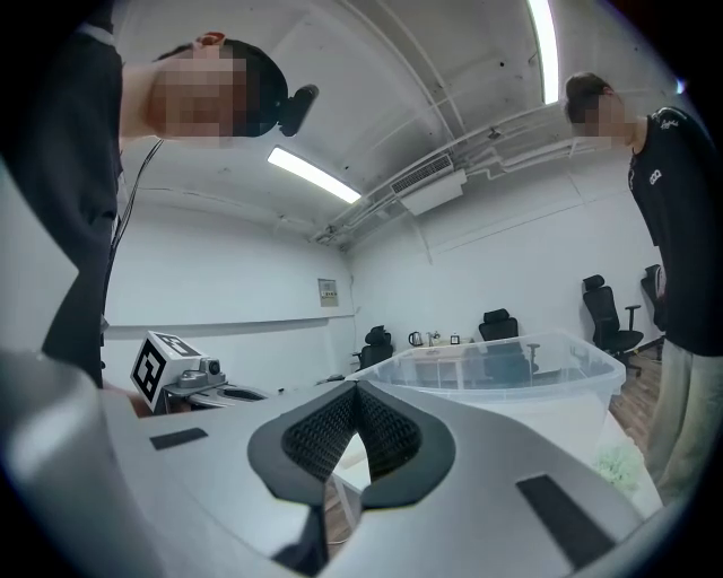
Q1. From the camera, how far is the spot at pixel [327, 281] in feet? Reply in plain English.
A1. The camera is separated from the spot at pixel [327, 281] by 10.5 ft.

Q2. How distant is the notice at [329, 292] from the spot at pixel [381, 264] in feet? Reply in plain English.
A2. A straight line from the spot at pixel [381, 264] to the notice at [329, 292] would be 3.7 ft long.

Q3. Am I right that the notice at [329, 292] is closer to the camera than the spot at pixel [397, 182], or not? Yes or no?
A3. No.

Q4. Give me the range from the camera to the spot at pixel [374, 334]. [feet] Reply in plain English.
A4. The distance from the camera to the spot at pixel [374, 334] comes out to 6.9 ft.

